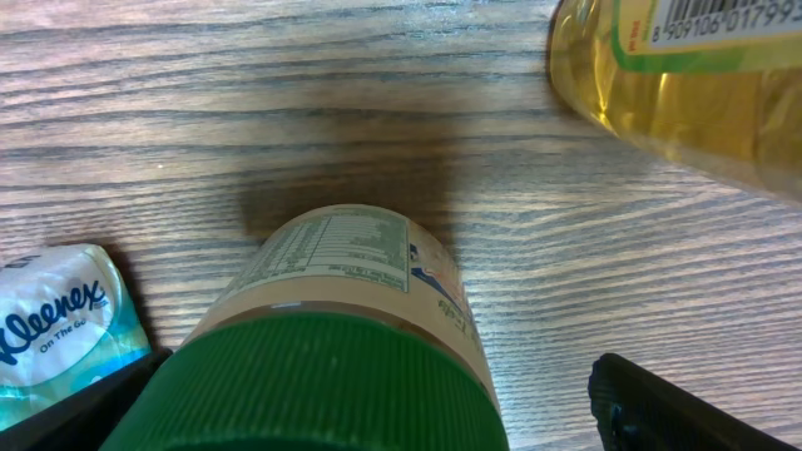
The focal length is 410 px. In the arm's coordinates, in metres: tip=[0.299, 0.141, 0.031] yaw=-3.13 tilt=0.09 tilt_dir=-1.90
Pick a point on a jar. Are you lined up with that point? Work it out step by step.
Jar: at (343, 301)
Spot straight below the gripper: (394, 290)
Gap right in the image ≈ -0.009 m
Gap up in the image ≈ 0.029 m (measured parallel to the ground, though from here the point appears below the landing spot)
Image right, in the arm's axes = (cos(yaw), sin(yaw)) = (cos(-3.13), sin(-3.13)) = (-1.000, -0.012)
Image up, in the arm's axes = (-sin(yaw), cos(yaw)) = (0.012, -1.000)
Move = gap right × image right + gap up × image up = -0.009 × (-1.000, -0.012) + 0.029 × (0.012, -1.000) = (0.009, -0.029) m
Goal = tip + move = (0.299, 0.141) + (0.009, -0.029) = (0.308, 0.112) m
Distance to move = √(0.009² + (-0.029)²) = 0.030 m
Lined up (within 0.02 m)? 0.030 ≥ 0.02, so no
